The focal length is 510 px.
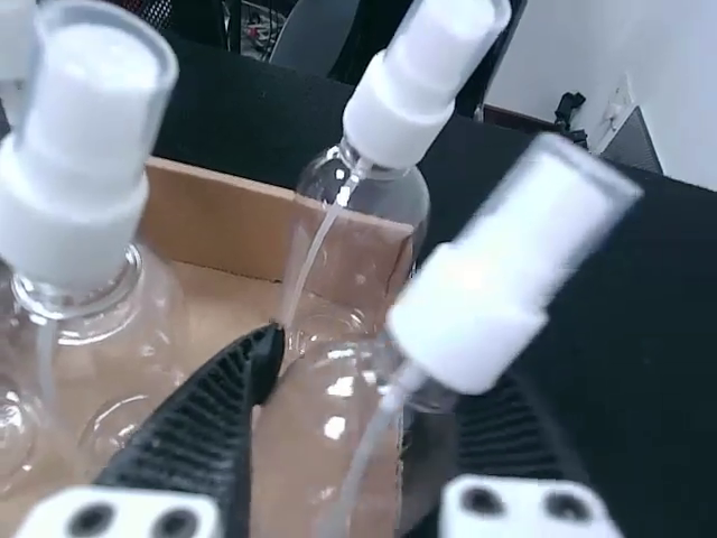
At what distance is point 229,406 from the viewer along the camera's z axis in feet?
0.328

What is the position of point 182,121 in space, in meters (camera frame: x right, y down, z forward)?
(-0.100, -0.084, 0.300)

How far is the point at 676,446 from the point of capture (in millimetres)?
216

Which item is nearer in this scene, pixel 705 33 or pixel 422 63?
pixel 422 63

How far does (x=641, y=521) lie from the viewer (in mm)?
193

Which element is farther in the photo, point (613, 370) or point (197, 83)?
point (197, 83)

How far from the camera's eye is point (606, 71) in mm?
1569

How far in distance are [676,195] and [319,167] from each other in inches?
11.11

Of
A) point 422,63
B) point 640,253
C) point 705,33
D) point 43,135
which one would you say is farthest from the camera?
point 705,33

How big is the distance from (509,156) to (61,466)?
0.937 ft

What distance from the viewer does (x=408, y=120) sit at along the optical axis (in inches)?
4.60

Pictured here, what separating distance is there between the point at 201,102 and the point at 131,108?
254 millimetres

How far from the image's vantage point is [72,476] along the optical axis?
0.168m

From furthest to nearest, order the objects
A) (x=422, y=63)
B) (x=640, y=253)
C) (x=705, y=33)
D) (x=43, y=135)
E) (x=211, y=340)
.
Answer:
1. (x=705, y=33)
2. (x=640, y=253)
3. (x=211, y=340)
4. (x=422, y=63)
5. (x=43, y=135)

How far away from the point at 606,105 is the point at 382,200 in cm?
157.6

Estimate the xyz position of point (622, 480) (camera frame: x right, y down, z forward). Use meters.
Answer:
(0.108, 0.086, 0.204)

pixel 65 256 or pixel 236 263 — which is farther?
pixel 236 263

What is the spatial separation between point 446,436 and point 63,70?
3.35 inches

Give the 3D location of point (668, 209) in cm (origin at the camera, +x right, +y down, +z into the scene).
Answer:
(19.5, -3.4, 31.5)

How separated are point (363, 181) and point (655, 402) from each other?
18.3cm

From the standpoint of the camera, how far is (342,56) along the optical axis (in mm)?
602

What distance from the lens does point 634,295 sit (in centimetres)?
26.6

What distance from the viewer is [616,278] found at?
27.2 centimetres
